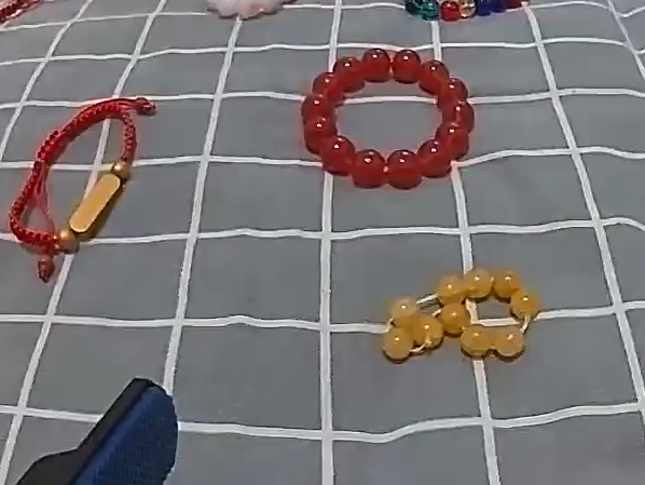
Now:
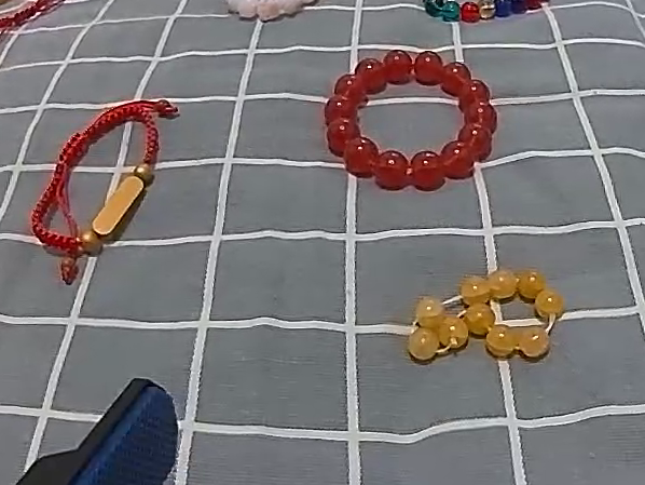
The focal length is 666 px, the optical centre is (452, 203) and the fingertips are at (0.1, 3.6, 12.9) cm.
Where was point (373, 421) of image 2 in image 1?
[347, 420]
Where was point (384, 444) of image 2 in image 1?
[357, 443]
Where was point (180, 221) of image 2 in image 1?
[157, 219]
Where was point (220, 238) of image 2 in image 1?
[196, 236]
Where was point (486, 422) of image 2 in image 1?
[460, 422]
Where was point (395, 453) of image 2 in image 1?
[368, 452]
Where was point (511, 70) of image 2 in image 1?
[490, 69]
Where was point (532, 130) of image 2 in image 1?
[510, 129]
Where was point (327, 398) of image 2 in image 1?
[301, 396]
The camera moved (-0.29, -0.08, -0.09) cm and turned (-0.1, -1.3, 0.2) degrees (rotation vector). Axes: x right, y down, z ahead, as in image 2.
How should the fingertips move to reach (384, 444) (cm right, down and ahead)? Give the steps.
Match in image 1: (357, 443)
Lens distortion: too large to triangulate
Depth by eye ≈ 18.3 cm
Right of the camera ≈ -2.0 cm
Down from the camera ≈ 7.0 cm
Offset = (right, down, depth) − fingertips = (-2.0, 7.0, 18.3) − (0.1, 3.6, 12.9) = (-2.1, 3.4, 5.4) cm
If I closed now, would that point be between the fingertips? no
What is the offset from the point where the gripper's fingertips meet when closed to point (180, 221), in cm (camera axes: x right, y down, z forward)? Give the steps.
Match in image 1: (157, 219)
Lens distortion: too large to triangulate
Depth by eye ≈ 23.3 cm
Right of the camera ≈ -10.1 cm
Down from the camera ≈ 0.7 cm
Offset = (right, down, depth) − fingertips = (-10.1, 0.7, 23.3) − (0.1, 3.6, 12.9) = (-10.2, -2.9, 10.4) cm
If I closed now, would that point be between the fingertips? no
